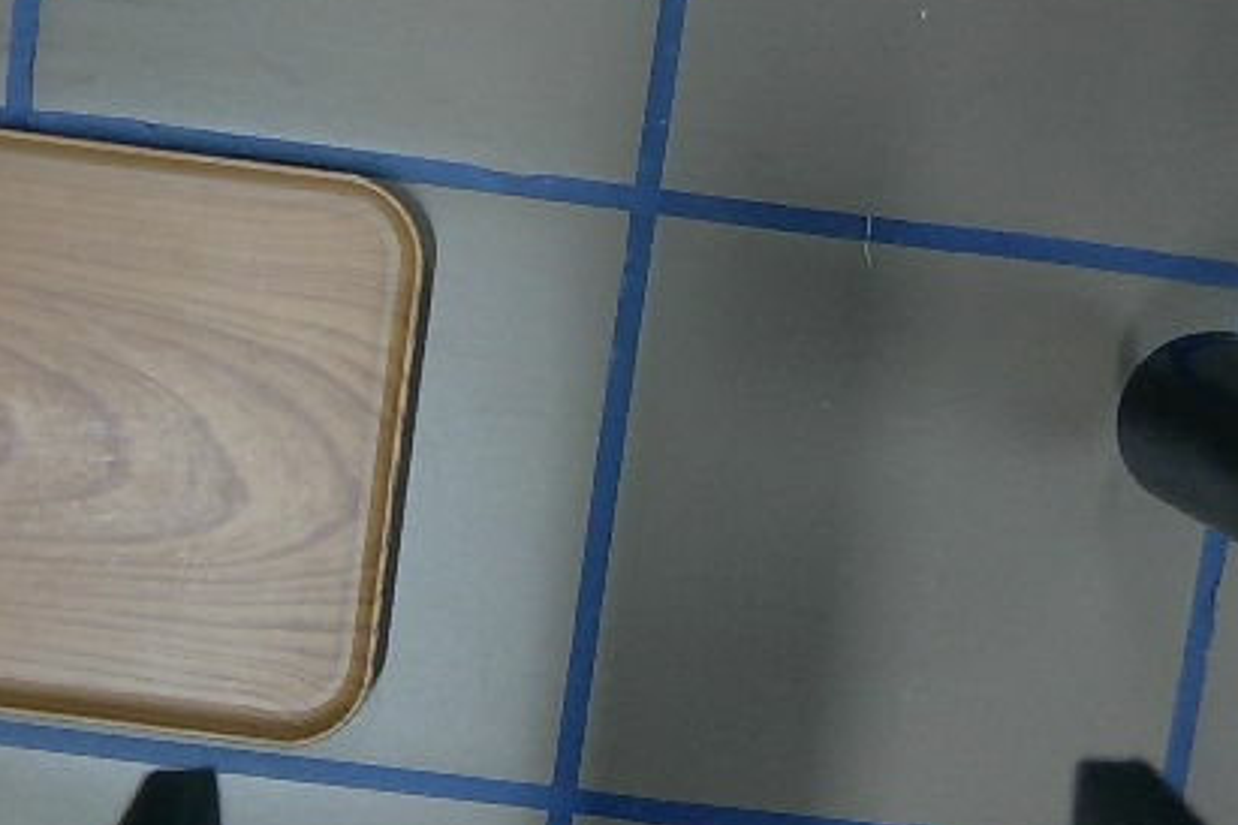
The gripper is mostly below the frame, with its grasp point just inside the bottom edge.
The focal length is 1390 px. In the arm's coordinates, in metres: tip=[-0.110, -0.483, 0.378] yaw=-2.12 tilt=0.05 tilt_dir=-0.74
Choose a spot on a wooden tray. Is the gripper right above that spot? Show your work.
Wooden tray: pixel (10, 420)
Going straight down, the gripper lands at: (554, 384)
Error right in the picture ≈ -0.211 m
Error up in the picture ≈ -0.010 m
Picture right, in the arm's axes = (cos(yaw), sin(yaw)) = (cos(-2.12), sin(-2.12)) = (-0.522, -0.853)
Picture up, in the arm's axes = (-sin(yaw), cos(yaw)) = (0.853, -0.522)
Move = error right × picture right + error up × picture up = -0.211 × (-0.522, -0.853) + (-0.010) × (0.853, -0.522) = (0.102, 0.185) m
Target = tip + move = (-0.110, -0.483) + (0.102, 0.185) = (-0.008, -0.298) m
Length of the move = √(0.102² + 0.185²) = 0.211 m
Lined up (within 0.02 m)? 0.211 ≥ 0.02, so no
